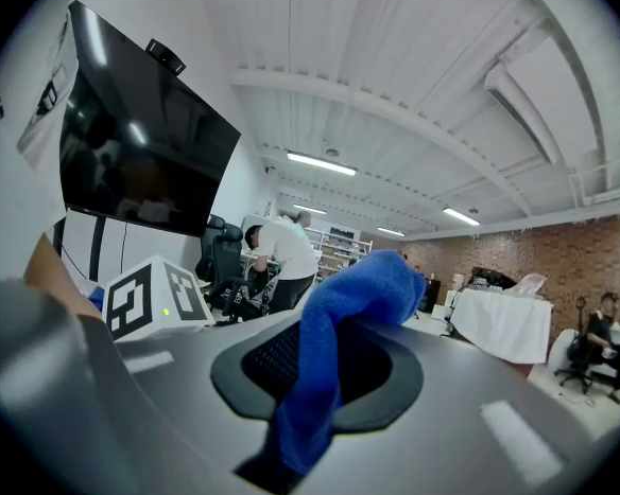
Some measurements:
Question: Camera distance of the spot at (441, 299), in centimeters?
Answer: Around 368.1 centimeters.

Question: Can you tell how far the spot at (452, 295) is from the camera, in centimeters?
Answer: That's 314.4 centimeters.

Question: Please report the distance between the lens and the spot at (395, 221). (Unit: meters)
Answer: Its depth is about 4.463 meters.

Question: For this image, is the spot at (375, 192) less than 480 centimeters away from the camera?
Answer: yes

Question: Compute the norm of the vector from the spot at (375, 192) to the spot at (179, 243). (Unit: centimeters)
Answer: About 407.6 centimeters, straight-line.

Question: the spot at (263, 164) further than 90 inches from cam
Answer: yes

